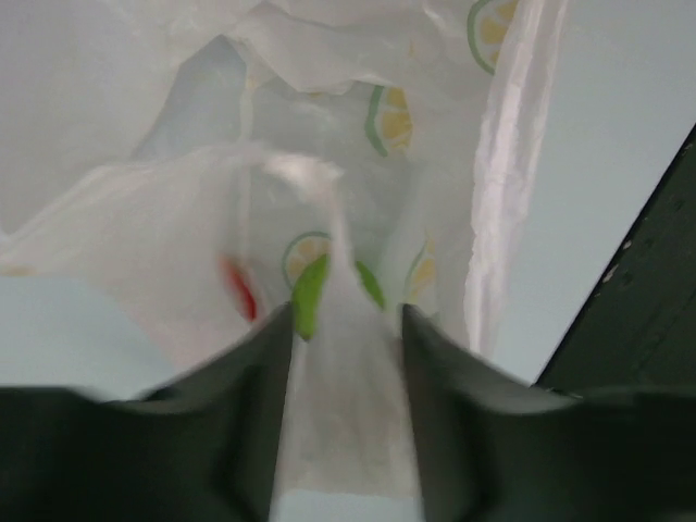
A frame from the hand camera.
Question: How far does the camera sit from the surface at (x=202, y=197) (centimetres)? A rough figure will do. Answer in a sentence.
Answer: The estimated depth of the surface at (x=202, y=197) from the camera is 38 cm.

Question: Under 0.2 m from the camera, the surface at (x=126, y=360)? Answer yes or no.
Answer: No.

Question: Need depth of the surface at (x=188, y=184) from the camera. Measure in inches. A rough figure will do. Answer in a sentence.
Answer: Seen from the camera, the surface at (x=188, y=184) lies at a depth of 15 in.

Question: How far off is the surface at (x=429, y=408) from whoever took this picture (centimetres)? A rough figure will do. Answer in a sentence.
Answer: Seen from the camera, the surface at (x=429, y=408) lies at a depth of 9 cm.

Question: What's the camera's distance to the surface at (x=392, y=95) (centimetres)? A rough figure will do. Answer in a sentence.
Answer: In camera coordinates, the surface at (x=392, y=95) has a depth of 33 cm.

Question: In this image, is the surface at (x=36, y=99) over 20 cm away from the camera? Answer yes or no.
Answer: Yes.

